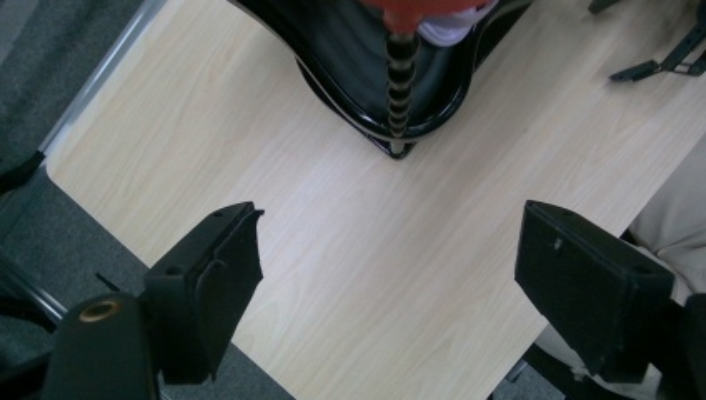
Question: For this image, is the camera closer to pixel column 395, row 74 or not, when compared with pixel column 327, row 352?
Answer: Yes.

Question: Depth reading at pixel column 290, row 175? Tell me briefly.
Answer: 0.434 meters or so.

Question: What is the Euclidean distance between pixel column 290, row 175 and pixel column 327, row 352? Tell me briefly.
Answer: Roughly 0.213 meters in a straight line.

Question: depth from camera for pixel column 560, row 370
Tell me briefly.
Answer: Around 0.553 meters.

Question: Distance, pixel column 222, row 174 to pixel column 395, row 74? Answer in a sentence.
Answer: My estimate is 0.314 meters.

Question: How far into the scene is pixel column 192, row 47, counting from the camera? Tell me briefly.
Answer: Estimated at 0.447 meters.

